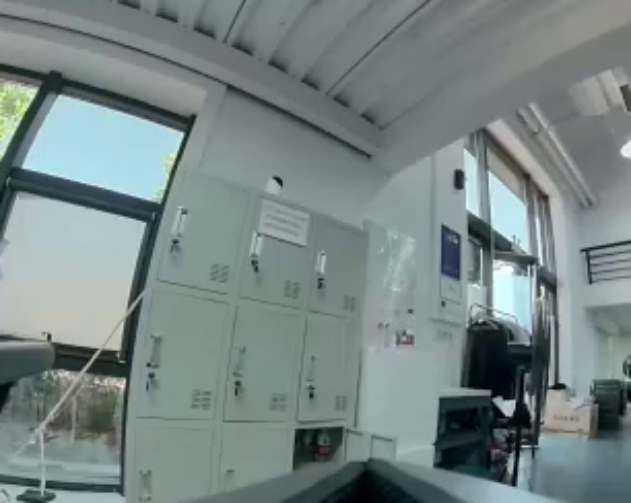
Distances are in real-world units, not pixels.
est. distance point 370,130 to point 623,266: 5.6m
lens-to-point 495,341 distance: 2.3m
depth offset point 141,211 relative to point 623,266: -2.4m
